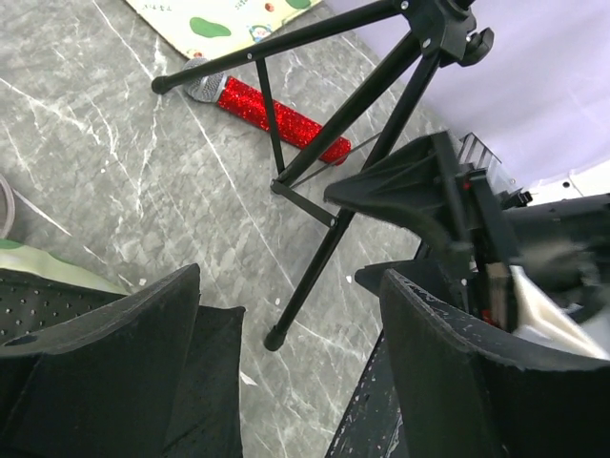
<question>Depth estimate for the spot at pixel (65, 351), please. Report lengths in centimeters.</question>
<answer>6.8cm</answer>
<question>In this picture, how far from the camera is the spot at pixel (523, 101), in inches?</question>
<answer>26.6in</answer>
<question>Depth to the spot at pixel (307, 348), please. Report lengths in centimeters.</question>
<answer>41.5cm</answer>
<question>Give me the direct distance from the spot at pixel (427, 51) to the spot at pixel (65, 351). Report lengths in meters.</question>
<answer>0.265m</answer>
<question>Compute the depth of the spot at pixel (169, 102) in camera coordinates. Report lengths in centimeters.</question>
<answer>44.2cm</answer>
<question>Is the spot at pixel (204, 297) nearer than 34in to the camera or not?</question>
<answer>yes</answer>
